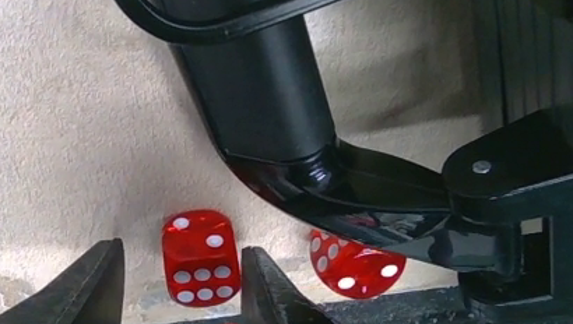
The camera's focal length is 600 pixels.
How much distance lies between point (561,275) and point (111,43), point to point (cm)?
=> Around 9.4 cm, point to point.
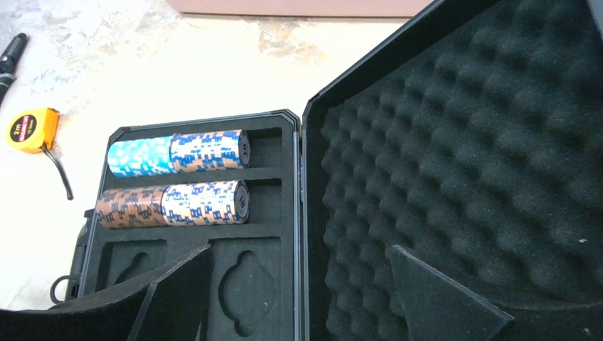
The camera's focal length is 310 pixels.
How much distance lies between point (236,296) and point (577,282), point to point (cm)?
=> Around 23.8 cm, point to point.
